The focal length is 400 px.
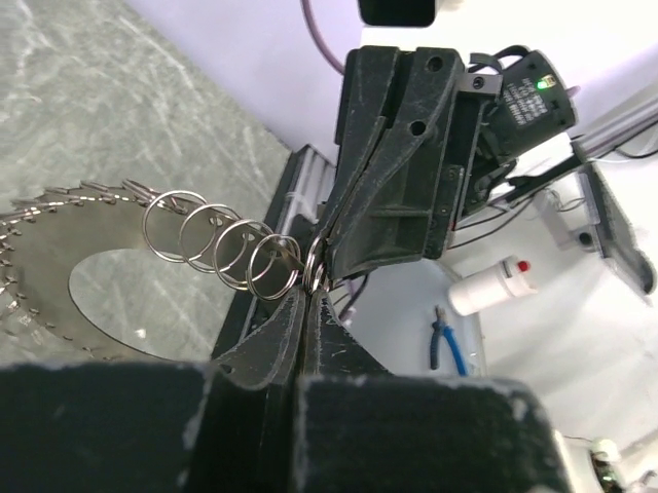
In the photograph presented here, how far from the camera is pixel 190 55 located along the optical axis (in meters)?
0.658

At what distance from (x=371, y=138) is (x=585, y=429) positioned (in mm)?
1889

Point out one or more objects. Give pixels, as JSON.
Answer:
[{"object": "small split ring", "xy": [312, 273]}]

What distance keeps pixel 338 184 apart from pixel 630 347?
1409mm

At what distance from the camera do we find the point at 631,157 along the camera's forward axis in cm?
61.0

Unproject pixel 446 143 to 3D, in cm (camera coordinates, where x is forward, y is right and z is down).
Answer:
(20.8, 6.2, -5.5)

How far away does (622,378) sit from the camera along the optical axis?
1.308 m

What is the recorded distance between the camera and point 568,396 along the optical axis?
56.48 inches

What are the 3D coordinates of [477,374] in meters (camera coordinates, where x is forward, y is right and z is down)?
(0.832, 0.311, 0.260)

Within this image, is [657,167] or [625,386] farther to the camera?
[625,386]

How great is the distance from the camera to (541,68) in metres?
0.241

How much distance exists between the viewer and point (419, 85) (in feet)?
0.591

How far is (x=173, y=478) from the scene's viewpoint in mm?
30

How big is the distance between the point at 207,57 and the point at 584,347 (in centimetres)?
130.4

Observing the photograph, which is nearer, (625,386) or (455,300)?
(455,300)

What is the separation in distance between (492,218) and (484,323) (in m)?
0.536

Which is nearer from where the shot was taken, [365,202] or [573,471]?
[365,202]

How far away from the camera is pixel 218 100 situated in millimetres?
627
